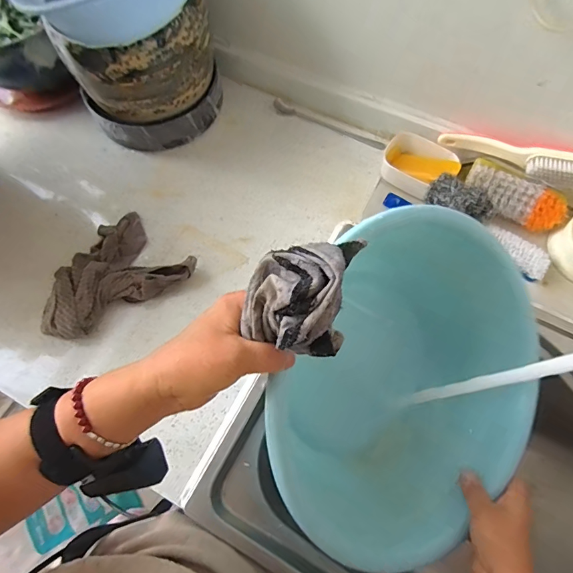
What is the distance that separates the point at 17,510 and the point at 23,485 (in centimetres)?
2.7

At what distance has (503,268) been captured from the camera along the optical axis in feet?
1.46

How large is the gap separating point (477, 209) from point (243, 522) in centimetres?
47.6

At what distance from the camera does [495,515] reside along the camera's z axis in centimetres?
40.3

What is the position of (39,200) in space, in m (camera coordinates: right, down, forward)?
(-0.366, -0.128, 0.600)

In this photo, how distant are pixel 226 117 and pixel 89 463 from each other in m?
0.56

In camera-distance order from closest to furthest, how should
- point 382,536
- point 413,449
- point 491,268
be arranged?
point 382,536 → point 491,268 → point 413,449

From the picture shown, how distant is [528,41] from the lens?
1.513 feet

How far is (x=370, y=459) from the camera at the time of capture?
0.48m

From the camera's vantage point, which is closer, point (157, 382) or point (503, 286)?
point (157, 382)

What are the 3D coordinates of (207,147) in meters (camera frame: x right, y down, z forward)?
(-0.128, -0.225, 0.653)

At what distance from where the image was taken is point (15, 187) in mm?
604

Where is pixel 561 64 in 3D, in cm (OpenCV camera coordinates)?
(31.6, -25.5, 46.4)

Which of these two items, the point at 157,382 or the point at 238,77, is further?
the point at 238,77

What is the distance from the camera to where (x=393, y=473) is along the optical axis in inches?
18.56

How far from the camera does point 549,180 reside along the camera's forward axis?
0.54 metres

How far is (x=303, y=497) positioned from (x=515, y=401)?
283 mm

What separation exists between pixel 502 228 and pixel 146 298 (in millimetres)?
491

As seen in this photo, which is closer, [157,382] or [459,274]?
[157,382]

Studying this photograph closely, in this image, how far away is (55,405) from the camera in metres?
0.30

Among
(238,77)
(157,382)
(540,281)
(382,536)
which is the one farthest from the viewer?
(238,77)

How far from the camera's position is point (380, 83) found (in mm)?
611

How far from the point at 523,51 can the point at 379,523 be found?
0.55 metres
